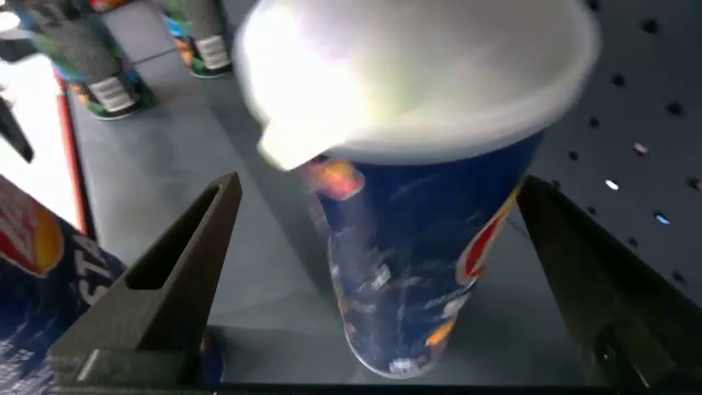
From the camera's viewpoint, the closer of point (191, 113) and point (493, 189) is point (493, 189).
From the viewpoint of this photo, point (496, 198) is three inches away.
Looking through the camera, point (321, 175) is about three inches away.
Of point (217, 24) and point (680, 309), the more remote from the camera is point (217, 24).
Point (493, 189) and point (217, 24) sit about sixteen inches from each other.
